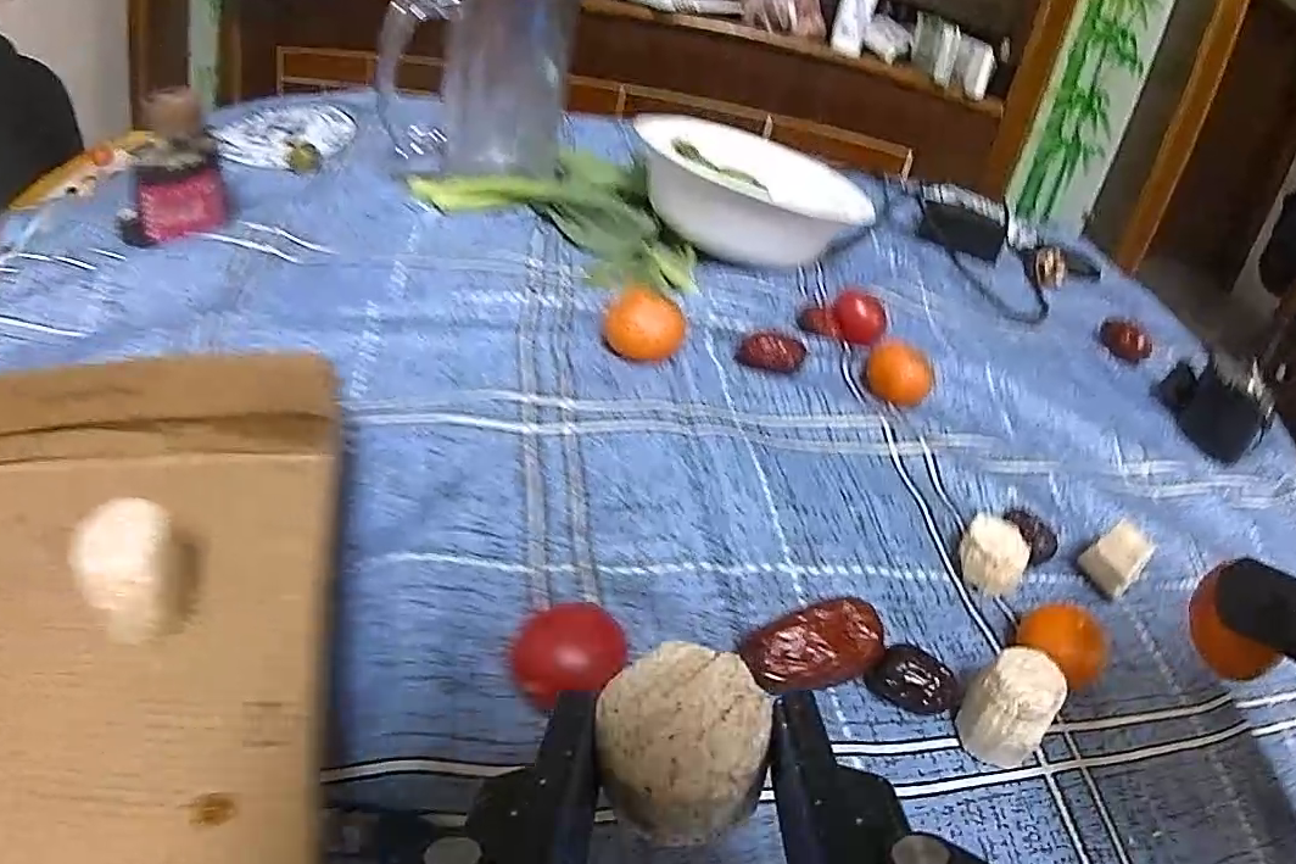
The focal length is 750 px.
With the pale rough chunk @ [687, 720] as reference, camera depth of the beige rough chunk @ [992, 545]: farther.
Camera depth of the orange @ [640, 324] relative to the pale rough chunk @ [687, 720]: farther.
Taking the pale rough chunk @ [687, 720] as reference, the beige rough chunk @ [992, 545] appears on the right side in the photo.
